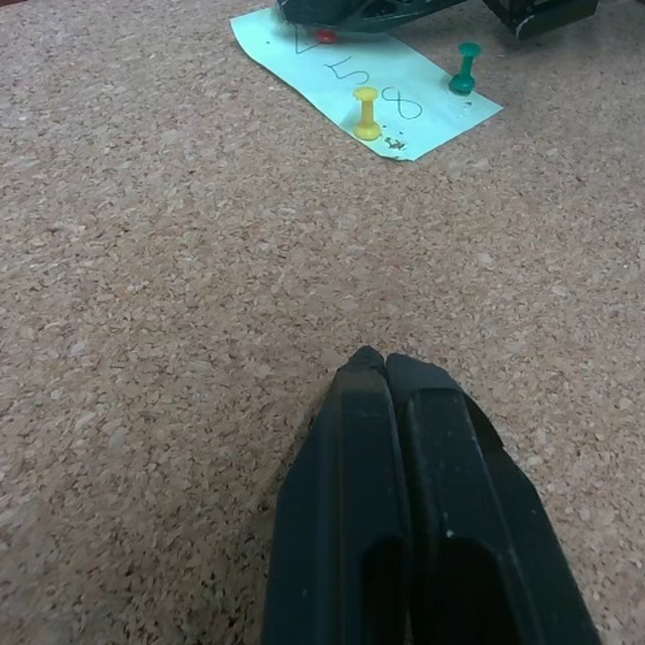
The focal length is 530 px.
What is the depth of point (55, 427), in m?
0.092
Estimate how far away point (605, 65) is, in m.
0.192
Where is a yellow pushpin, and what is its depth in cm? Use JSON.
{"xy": [368, 113], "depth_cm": 14.6}
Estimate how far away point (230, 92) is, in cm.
15.2
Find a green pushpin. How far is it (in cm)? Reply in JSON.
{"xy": [465, 67], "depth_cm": 16.3}
